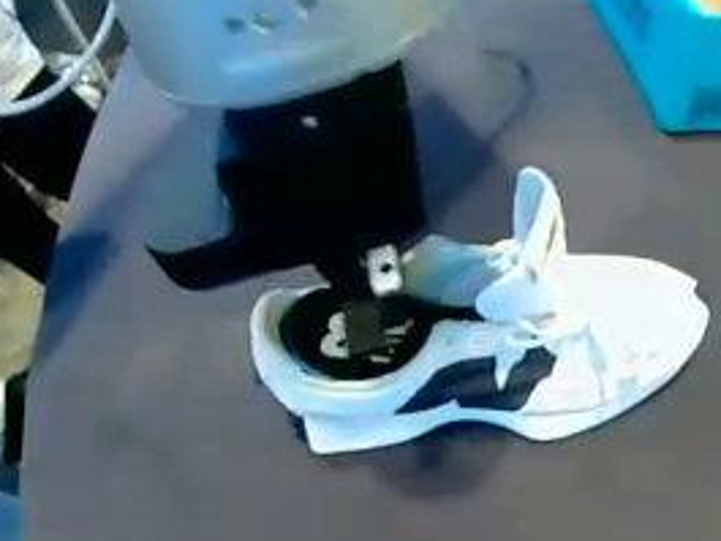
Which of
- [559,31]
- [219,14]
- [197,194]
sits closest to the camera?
[219,14]

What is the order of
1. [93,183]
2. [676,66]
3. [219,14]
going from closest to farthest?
[219,14] < [676,66] < [93,183]

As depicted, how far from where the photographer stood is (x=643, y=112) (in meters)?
0.495

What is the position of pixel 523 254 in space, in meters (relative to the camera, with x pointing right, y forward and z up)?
(0.070, 0.242, 0.008)

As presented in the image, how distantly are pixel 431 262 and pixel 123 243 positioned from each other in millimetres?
378

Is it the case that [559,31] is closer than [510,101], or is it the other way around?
[510,101]

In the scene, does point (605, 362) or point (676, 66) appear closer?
point (605, 362)

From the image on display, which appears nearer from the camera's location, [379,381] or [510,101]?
[379,381]

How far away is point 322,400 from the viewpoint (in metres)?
0.329

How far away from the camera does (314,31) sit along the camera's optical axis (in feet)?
0.430

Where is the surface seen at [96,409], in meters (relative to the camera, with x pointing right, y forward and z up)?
(-0.241, 0.466, -0.104)

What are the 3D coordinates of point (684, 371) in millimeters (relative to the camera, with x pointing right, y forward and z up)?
(225, 350, -64)

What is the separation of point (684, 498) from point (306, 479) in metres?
0.259

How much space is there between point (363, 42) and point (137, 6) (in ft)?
0.191

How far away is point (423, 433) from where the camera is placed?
37.5 centimetres

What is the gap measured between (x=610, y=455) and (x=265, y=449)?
244mm

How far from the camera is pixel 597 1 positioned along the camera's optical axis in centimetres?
58.8

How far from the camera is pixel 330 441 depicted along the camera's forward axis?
376 millimetres

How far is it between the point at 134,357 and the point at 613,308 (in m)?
0.392

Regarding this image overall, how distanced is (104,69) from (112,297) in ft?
6.230

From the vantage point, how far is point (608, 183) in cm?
45.4

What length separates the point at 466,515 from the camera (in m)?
0.337

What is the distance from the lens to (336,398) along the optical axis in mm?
325
